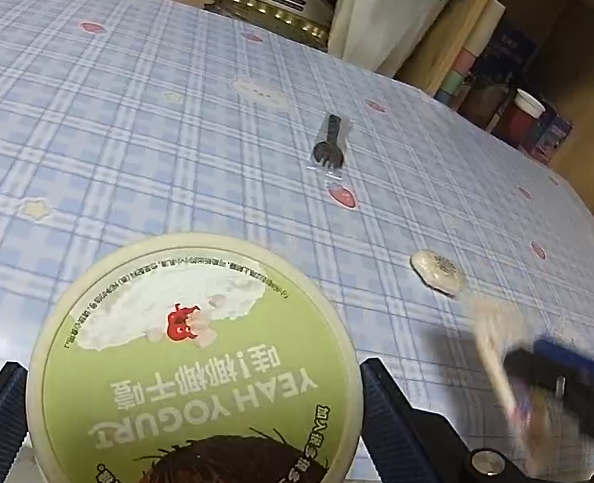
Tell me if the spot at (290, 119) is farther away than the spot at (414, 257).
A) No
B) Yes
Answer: B
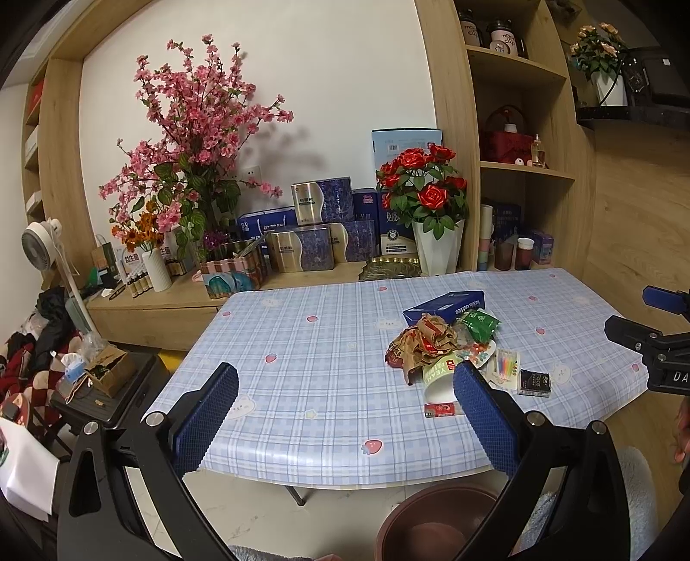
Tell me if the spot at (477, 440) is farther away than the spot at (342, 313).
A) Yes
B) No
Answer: B
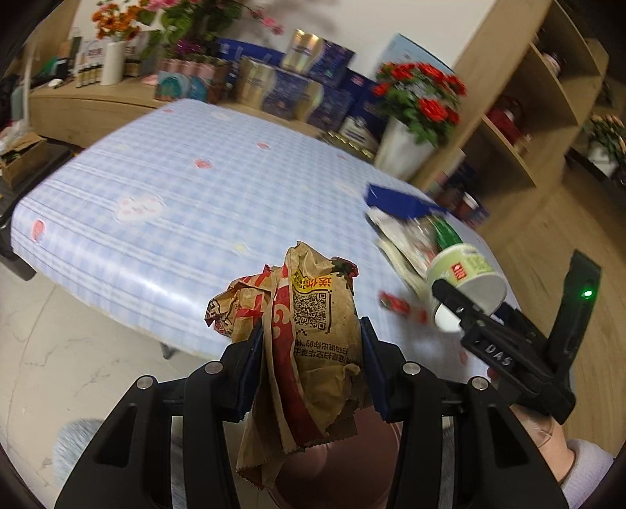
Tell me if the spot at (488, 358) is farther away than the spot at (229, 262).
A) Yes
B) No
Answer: B
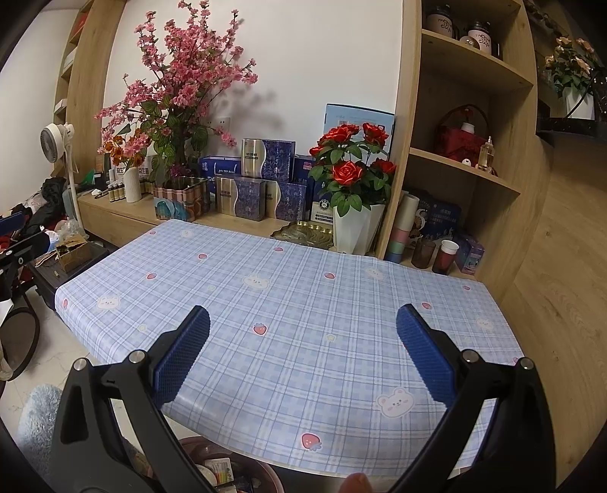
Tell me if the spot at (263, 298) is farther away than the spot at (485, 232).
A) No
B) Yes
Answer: A
